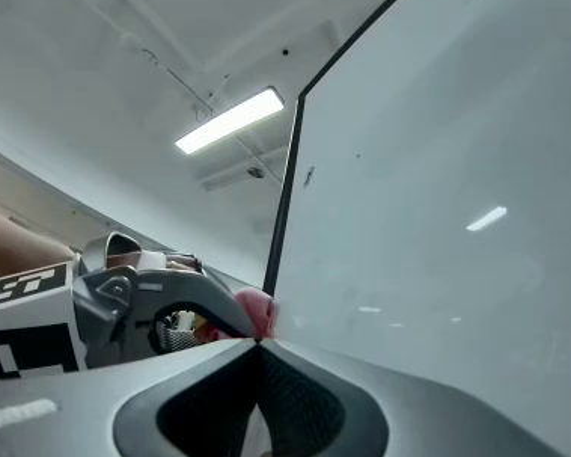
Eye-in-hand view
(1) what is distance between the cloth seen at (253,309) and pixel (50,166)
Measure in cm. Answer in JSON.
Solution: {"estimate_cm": 324}
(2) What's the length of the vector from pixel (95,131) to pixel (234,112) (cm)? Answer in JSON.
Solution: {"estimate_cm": 218}
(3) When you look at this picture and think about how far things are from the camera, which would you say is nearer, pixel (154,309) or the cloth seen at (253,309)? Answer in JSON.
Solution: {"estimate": "pixel (154,309)"}
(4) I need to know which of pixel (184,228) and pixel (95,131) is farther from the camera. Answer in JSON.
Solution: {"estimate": "pixel (184,228)"}
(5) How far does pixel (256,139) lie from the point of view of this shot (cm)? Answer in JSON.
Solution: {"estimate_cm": 305}
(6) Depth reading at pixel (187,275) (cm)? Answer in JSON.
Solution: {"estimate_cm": 14}
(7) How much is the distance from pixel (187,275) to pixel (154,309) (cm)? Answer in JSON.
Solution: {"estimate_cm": 3}
